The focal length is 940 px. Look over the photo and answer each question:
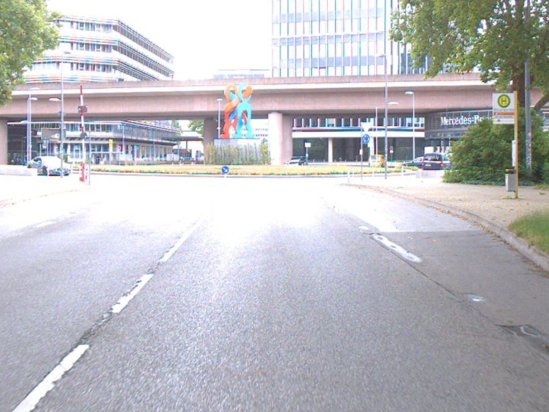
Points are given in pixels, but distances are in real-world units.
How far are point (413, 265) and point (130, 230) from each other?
7.93 meters

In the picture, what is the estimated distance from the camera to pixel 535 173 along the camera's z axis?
167 ft

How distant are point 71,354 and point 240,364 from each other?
1.32 metres

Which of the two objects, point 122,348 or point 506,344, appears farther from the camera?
point 506,344

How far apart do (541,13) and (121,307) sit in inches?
1637

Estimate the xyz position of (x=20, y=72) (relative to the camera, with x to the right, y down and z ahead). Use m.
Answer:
(-14.47, -7.26, 53.32)

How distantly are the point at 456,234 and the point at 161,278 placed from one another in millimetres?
9569

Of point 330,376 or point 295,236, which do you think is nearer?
point 330,376

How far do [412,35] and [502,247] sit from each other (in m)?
36.3

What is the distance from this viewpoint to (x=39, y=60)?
178 feet

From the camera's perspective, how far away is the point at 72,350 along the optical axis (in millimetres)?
7536

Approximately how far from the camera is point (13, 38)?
45098mm

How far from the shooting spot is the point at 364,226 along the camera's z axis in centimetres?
2252

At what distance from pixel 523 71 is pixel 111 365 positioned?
4848 centimetres

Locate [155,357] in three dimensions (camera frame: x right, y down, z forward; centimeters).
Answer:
(-92, 111, 733)

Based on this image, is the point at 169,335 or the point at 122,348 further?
the point at 169,335

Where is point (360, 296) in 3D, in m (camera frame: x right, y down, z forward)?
(0.99, 0.99, 10.84)

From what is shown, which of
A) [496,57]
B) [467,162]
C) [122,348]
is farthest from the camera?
[467,162]

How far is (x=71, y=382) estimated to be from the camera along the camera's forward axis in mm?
6507

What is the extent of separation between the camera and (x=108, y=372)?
6748 millimetres

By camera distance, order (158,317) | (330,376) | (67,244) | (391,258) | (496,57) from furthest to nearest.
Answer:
1. (496,57)
2. (67,244)
3. (391,258)
4. (158,317)
5. (330,376)

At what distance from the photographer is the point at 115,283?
1153 centimetres

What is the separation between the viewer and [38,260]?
14865 millimetres
